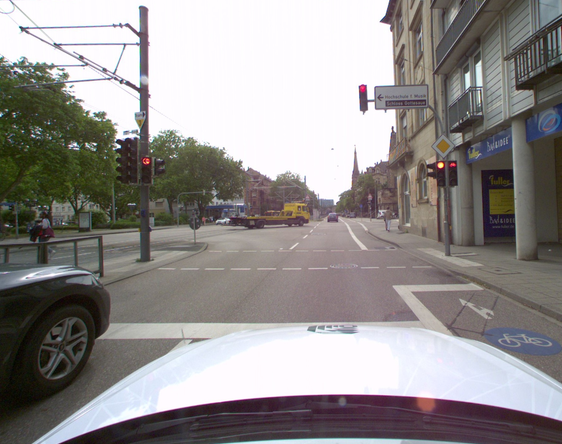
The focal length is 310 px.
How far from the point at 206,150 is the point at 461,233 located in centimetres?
6724

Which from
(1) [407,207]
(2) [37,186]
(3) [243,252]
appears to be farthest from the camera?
(2) [37,186]

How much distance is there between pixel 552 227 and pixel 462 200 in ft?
12.2

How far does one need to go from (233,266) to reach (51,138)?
1247 inches

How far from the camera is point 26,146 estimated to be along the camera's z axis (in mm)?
31086

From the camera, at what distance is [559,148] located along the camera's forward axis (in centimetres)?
1022

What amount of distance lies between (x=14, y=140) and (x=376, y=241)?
31859 mm

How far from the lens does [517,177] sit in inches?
296

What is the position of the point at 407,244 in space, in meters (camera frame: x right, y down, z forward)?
(5.36, 0.98, 12.33)

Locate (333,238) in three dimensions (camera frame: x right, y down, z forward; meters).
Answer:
(3.23, 1.00, 18.31)

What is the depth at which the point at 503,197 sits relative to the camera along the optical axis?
432 inches

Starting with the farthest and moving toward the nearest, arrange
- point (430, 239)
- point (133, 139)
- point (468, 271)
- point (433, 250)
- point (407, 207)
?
point (407, 207) > point (430, 239) > point (433, 250) > point (133, 139) > point (468, 271)

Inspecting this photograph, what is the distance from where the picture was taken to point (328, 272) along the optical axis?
25.2 feet

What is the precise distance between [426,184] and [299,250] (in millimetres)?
7253

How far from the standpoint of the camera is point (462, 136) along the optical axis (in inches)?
412

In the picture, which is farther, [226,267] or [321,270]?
[226,267]

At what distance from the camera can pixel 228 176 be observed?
7759 cm

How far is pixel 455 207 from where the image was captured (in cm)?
1134

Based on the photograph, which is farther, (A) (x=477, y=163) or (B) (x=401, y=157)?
(B) (x=401, y=157)

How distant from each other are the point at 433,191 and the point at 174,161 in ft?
222

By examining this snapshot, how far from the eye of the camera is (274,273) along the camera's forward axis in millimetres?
7752

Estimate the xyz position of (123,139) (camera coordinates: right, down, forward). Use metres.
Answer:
(-4.64, -2.46, 9.97)
